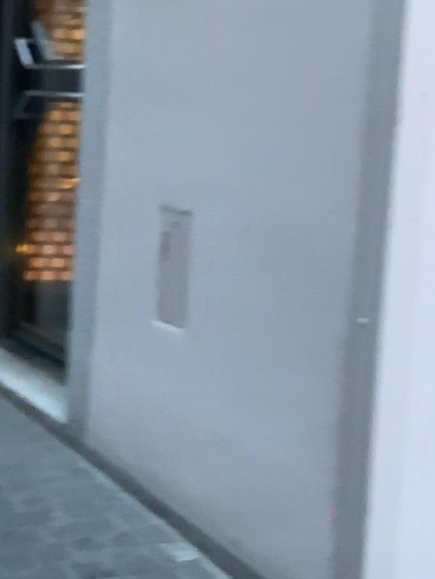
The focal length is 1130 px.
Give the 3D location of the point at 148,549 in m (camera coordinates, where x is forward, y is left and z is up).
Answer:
(2.89, 0.17, -0.64)

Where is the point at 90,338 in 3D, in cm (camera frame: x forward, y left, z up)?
(341, 38, -15)

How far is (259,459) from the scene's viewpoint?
8.96 ft

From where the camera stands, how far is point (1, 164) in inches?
183

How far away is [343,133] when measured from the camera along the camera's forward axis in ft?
7.95

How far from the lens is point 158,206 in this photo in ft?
10.2

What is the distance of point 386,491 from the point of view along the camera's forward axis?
7.83ft

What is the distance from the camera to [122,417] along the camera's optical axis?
3.31 meters

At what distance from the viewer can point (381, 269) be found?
2316 mm

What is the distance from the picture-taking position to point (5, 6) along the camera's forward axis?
4.44 m

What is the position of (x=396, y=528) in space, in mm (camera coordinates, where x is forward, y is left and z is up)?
(2412, -364, -485)

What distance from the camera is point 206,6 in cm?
286
